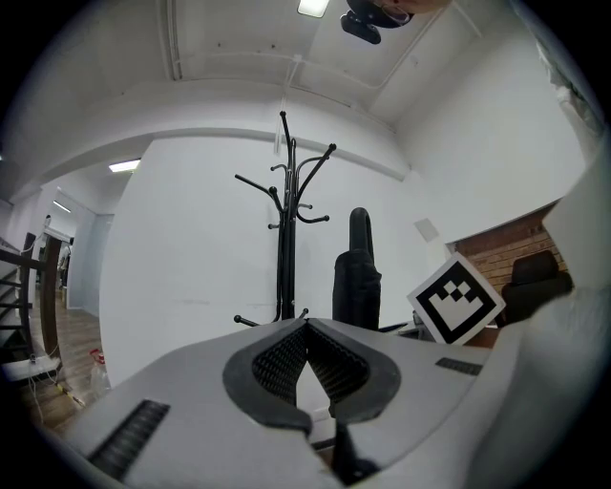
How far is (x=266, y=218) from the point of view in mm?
782

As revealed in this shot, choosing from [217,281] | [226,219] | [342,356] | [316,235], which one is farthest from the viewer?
[316,235]

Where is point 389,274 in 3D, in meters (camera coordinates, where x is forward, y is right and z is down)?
(0.924, 0.581, 0.215)

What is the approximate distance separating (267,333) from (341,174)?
47.38 inches

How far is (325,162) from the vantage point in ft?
3.47

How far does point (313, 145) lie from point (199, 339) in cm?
148.2

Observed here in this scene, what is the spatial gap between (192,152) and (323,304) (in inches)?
52.34

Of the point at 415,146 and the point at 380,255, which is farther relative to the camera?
the point at 415,146

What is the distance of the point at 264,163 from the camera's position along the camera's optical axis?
0.89m

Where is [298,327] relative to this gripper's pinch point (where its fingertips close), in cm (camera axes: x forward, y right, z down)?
(-1.7, -1.4, 0.5)

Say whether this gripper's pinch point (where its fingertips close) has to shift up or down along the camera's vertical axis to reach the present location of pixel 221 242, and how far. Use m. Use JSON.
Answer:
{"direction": "up", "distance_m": 0.064}

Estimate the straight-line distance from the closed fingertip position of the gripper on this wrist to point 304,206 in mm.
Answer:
572

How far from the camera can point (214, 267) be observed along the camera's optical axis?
2.061 feet

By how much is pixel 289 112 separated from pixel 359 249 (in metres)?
1.56

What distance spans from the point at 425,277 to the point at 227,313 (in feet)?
4.89

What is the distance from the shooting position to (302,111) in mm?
1133

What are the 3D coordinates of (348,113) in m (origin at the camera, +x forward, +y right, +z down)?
(1.388, 0.527, -1.633)

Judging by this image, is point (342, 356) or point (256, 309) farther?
point (256, 309)

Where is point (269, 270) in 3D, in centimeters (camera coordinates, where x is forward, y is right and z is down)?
(70.6, -18.6, 13.5)

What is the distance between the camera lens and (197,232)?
25.46 inches

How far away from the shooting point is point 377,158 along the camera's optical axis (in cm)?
122.6

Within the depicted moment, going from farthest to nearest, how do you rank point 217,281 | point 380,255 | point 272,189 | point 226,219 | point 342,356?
1. point 380,255
2. point 226,219
3. point 217,281
4. point 272,189
5. point 342,356

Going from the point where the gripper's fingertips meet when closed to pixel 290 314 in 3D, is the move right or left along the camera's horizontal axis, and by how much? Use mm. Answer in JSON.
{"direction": "left", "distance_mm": 54}

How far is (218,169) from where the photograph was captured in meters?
0.78

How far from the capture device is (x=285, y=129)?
1.490 ft

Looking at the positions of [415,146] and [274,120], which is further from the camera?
[415,146]

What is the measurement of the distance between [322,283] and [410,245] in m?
0.88
